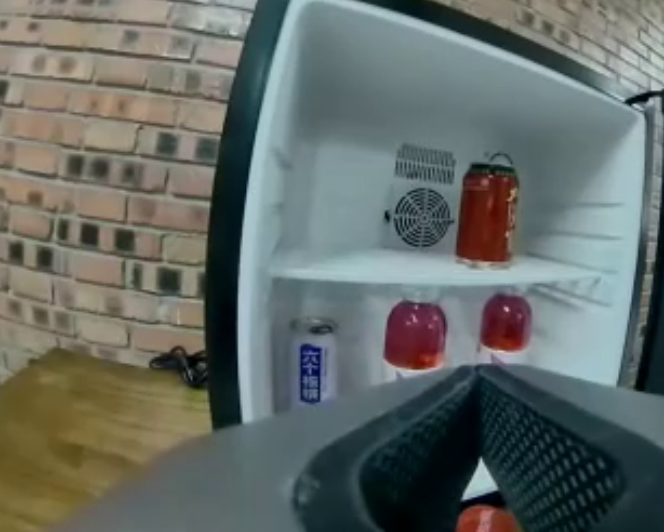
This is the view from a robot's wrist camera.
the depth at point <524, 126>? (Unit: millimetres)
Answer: 341
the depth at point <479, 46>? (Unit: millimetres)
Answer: 200
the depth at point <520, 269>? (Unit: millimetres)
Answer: 317
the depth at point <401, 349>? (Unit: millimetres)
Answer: 325
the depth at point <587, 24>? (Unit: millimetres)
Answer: 568
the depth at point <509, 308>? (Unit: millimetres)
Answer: 348
